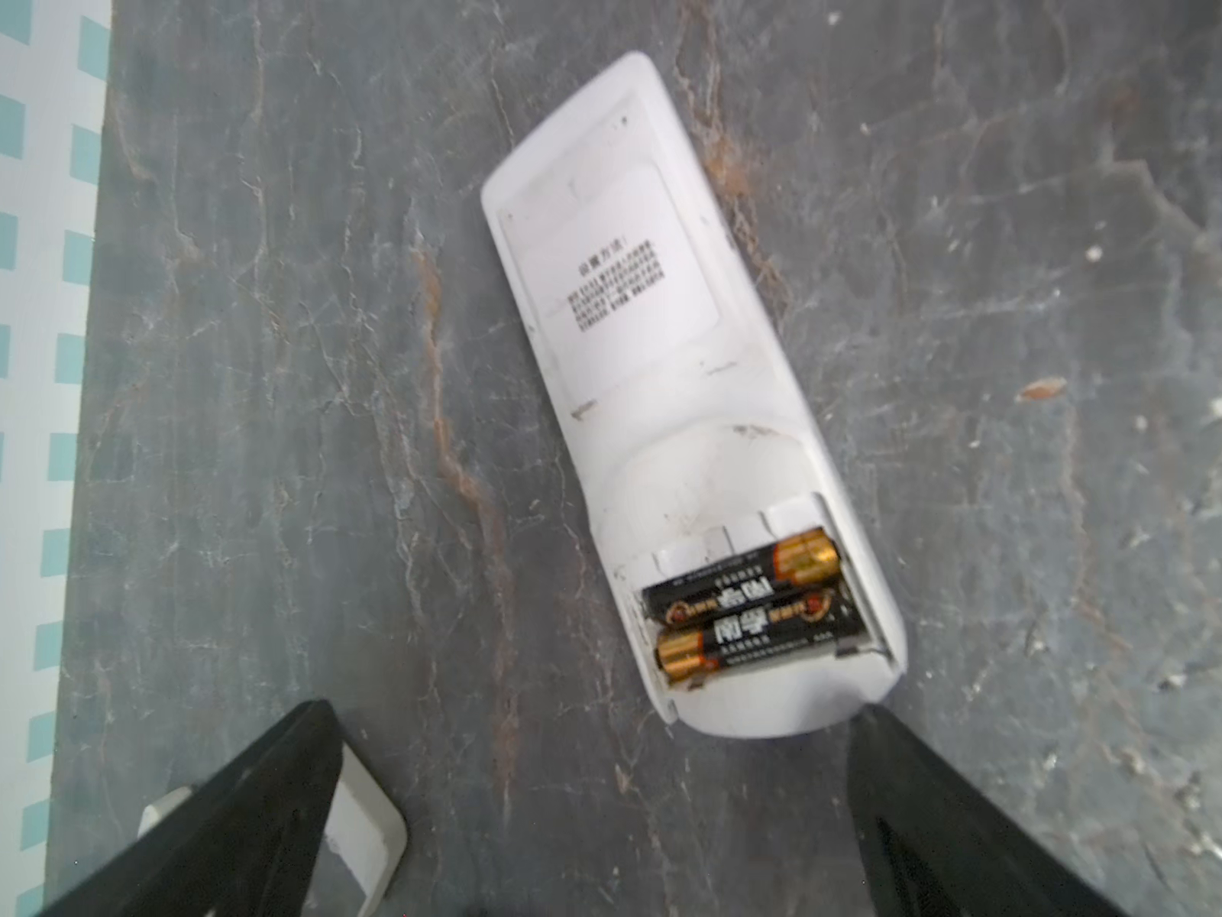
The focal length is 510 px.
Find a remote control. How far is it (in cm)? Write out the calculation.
Location: (685, 398)
Endpoints: (539, 127), (809, 731)
Size in the image = √((809 - 539)² + (731 - 127)²) = 662 px
Physical size ≈ 14.8 cm
Distance = focal length × physical size / size in the image = 510 × 14.8 / 662 = 11.4 cm
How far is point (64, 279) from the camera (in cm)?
32.4
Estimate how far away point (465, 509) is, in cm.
16.6
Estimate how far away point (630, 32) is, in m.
0.142
